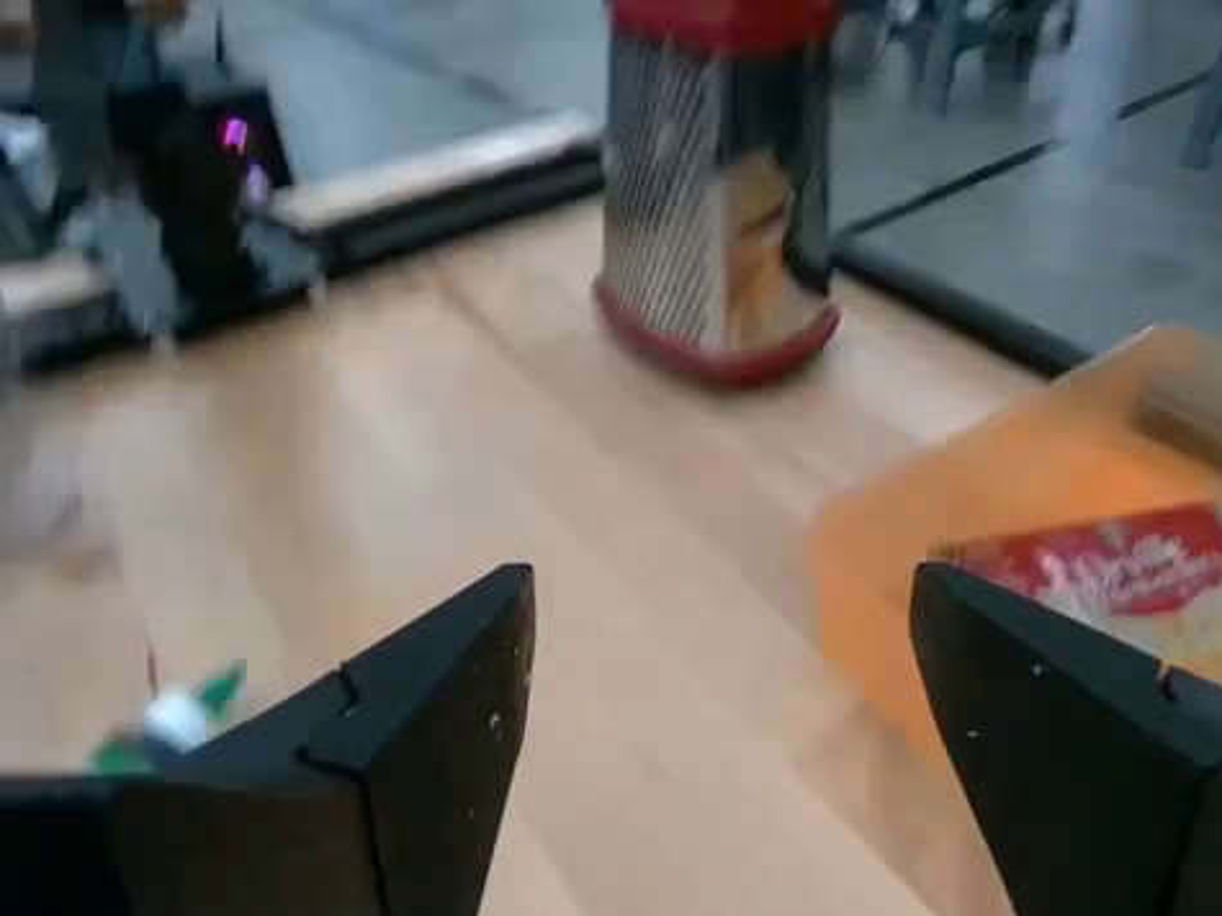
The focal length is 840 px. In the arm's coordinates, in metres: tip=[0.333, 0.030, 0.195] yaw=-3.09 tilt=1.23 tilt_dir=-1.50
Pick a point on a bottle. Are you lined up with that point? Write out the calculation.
Bottle: at (181, 721)
Where the gripper would land, going straight down: below the picture
Error right in the picture ≈ -0.207 m
Error up in the picture ≈ 0.108 m
Picture right, in the arm's axes = (cos(yaw), sin(yaw)) = (cos(-3.09), sin(-3.09)) = (-0.999, -0.052)
Picture up, in the arm's axes = (-sin(yaw), cos(yaw)) = (0.052, -0.999)
Move = error right × picture right + error up × picture up = -0.207 × (-0.999, -0.052) + 0.108 × (0.052, -0.999) = (0.212, -0.097) m
Target = tip + move = (0.333, 0.030) + (0.212, -0.097) = (0.545, -0.067) m
Length of the move = √(0.212² + (-0.097)²) = 0.233 m
Lined up (within 0.02 m)? 0.233 ≥ 0.02, so no
